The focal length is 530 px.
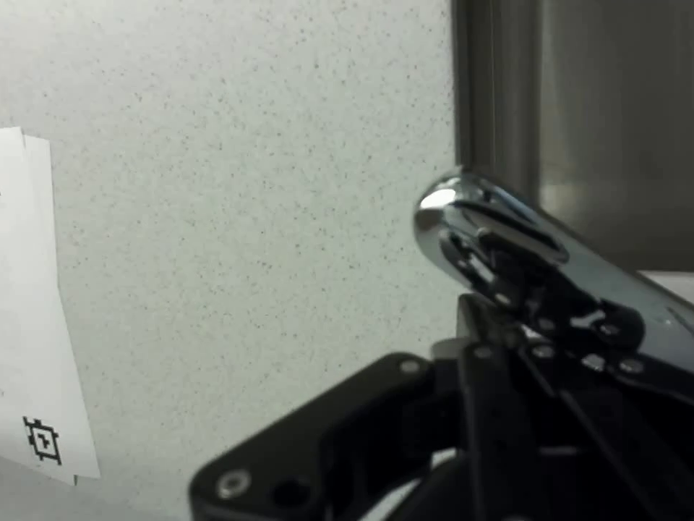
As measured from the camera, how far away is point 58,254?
1.285ft

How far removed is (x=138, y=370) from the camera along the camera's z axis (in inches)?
15.36

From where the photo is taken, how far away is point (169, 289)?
0.357m

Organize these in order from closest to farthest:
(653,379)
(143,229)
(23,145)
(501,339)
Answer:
1. (653,379)
2. (501,339)
3. (143,229)
4. (23,145)

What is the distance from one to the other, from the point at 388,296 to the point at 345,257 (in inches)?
1.28

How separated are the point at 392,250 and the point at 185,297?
150 millimetres

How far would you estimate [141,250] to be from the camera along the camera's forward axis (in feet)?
1.174

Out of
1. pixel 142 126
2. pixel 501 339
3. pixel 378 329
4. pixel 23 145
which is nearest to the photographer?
pixel 501 339

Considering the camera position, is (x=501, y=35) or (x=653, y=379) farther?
(x=501, y=35)

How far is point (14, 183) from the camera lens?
0.390 metres

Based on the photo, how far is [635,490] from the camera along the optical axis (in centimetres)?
7.5

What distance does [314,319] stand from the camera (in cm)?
31.6

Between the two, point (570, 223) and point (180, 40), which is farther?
point (570, 223)

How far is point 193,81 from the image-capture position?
1.009ft

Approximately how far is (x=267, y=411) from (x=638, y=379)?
0.275 m

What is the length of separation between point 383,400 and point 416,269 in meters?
0.178

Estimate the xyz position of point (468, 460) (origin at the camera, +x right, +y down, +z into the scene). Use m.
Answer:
(0.020, 0.033, 0.085)

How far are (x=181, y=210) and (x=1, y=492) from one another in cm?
32.0

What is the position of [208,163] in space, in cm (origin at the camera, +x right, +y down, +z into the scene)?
(-8.1, -5.7, 31.8)

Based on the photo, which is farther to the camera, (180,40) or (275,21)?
(180,40)

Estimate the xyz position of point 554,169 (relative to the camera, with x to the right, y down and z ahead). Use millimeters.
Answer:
(152, -67, 380)

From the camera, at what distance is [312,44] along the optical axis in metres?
0.273

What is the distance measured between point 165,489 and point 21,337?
0.543 feet
